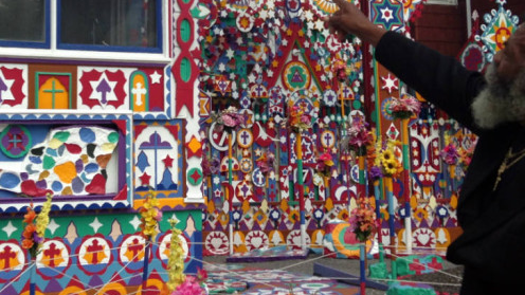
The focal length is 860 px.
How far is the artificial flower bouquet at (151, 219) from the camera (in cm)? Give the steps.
Opposite edges: (150, 190), (150, 241)
True size ≈ 42.6 cm
Apparent size = 241 - 190 = 51 px
Distance from the camera = focal length × true size / apparent size = 860 × 42.6 / 51 = 718.4 cm
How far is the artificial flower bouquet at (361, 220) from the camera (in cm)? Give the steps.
Opposite edges: (359, 198), (366, 242)
True size ≈ 38.7 cm
Apparent size = √((366 - 359)² + (242 - 198)²) = 45 px
Distance from the camera = focal length × true size / apparent size = 860 × 38.7 / 45 = 739.6 cm
